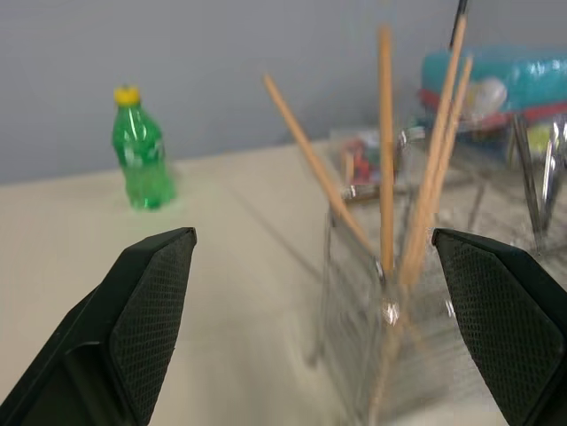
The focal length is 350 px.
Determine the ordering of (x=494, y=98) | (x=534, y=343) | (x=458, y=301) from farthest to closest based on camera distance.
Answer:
(x=494, y=98)
(x=458, y=301)
(x=534, y=343)

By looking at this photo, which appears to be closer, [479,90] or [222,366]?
[222,366]

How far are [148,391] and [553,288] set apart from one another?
0.08 m

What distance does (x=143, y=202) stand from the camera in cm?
46.1

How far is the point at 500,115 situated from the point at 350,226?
1.394ft

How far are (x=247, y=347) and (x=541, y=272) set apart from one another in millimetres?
259

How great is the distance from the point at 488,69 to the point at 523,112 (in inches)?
3.10

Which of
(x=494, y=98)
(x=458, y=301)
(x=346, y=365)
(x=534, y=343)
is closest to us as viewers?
(x=534, y=343)

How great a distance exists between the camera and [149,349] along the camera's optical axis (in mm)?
69

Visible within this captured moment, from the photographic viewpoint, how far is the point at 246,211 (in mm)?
474

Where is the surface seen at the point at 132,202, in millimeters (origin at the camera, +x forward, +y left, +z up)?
(465, 202, 16)

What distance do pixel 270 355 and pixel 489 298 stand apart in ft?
0.79

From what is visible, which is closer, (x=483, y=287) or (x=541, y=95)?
(x=483, y=287)

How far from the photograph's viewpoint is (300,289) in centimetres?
34.9

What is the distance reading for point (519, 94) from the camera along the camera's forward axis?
46.6cm

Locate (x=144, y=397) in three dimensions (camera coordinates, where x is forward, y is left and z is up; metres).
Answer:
(0.067, 0.027, -0.036)

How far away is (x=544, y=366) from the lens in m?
0.06

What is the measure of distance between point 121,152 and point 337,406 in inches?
14.18

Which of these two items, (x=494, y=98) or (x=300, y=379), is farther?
(x=494, y=98)

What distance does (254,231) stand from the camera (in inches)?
17.16

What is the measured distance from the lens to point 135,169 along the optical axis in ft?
1.42

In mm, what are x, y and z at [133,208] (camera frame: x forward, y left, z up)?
(478, 206, 9)

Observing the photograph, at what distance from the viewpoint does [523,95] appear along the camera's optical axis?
1.534 ft
